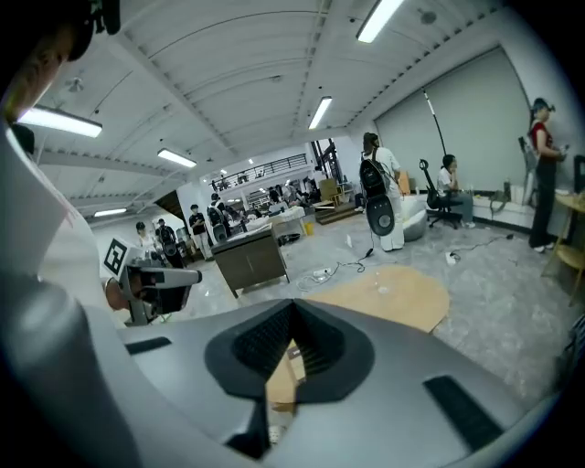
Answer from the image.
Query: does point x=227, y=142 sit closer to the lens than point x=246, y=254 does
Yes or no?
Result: No
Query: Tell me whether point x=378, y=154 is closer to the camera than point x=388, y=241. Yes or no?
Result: Yes
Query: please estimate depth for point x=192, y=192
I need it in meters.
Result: 3.89 m
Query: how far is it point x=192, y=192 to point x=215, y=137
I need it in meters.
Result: 2.20 m
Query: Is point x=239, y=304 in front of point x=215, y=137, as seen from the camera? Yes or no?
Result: Yes
